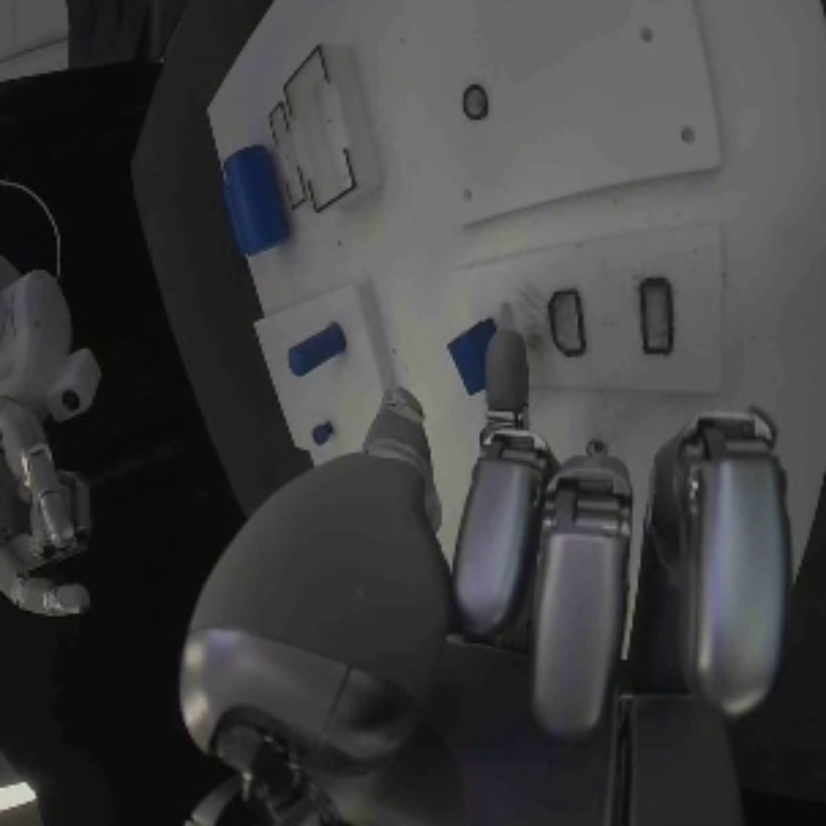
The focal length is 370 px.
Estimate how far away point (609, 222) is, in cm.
12.7
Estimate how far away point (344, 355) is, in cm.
24.6
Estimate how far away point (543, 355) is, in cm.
16.2
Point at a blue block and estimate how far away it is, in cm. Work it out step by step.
Position in the image: (254, 211)
Opposite edges: (242, 151), (265, 249)
Apparent size = sqrt((265 - 242)**2 + (249 - 151)**2) = 101 px
Real size ~ 5.9 cm
Depth = focal length * real size / apparent size = 370 * 5.9 / 101 = 21.6 cm
